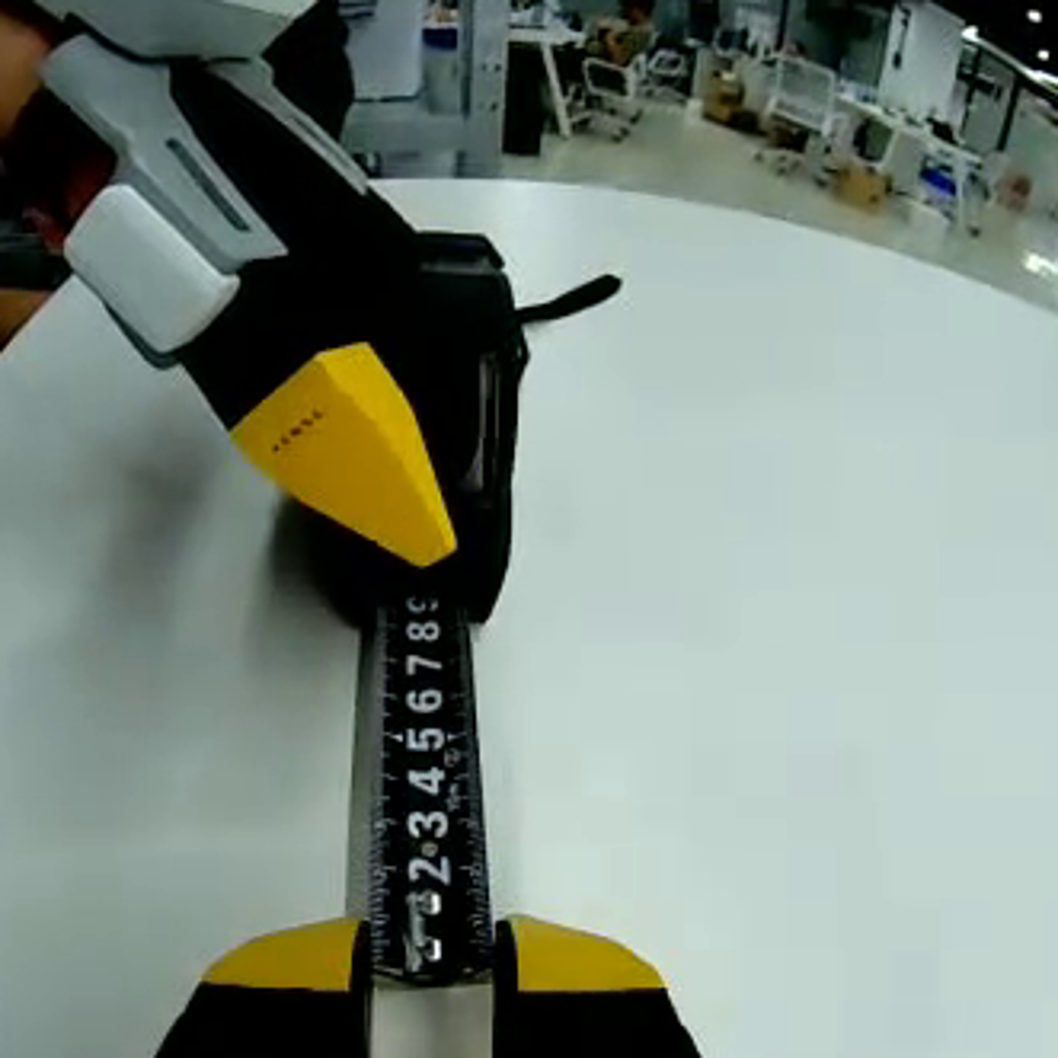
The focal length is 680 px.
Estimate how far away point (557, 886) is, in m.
0.138
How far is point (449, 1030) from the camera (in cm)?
11.8
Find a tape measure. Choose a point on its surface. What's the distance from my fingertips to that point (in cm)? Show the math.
Where the fingertips would meet: at (458, 900), depth ≈ 12.5 cm
Tape measure: at (433, 890), depth ≈ 11.4 cm
Forward = object depth − fingertip depth = 11.4 − 12.5 = -1.1 cm
Right of the fingertips ≈ -0.5 cm
Down from the fingertips ≈ -0.8 cm
Total distance = √(forward² + right² + down²) = √((-1.1)² + (-0.5)² + (-0.8)²) = 1.4 cm
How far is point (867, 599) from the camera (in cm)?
19.3
